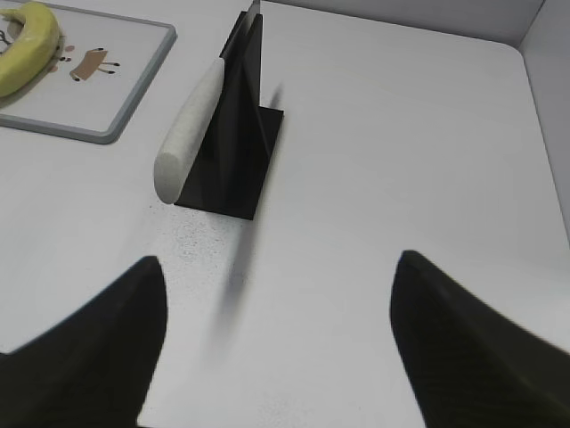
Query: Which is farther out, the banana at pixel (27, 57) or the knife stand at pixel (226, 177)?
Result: the banana
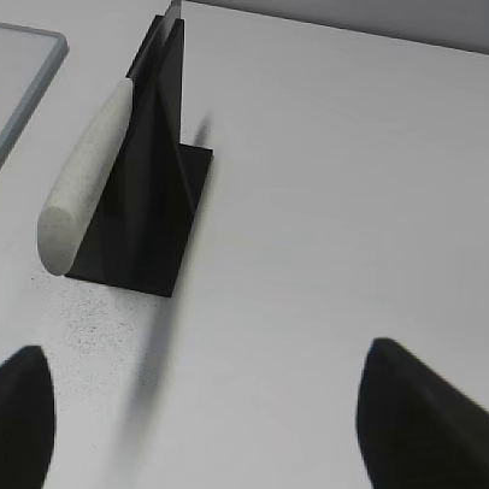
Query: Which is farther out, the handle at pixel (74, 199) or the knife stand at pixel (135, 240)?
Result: the knife stand
